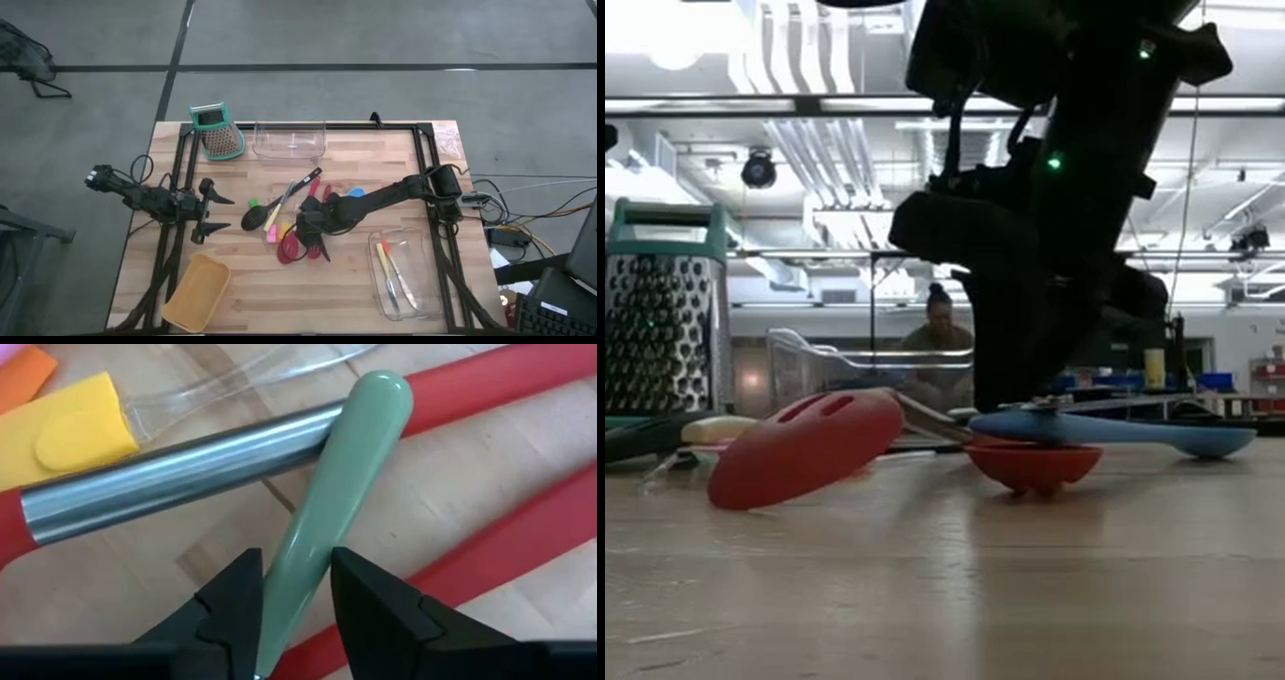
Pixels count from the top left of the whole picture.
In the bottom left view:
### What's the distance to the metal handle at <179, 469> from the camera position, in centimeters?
11.4 centimeters from the camera.

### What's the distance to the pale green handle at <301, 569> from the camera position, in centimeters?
11.1 centimeters from the camera.

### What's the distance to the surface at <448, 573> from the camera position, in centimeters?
13.3 centimeters from the camera.

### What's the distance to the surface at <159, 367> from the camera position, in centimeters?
14.4 centimeters from the camera.

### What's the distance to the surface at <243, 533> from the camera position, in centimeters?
14.1 centimeters from the camera.

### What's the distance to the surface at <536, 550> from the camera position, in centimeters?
13.6 centimeters from the camera.

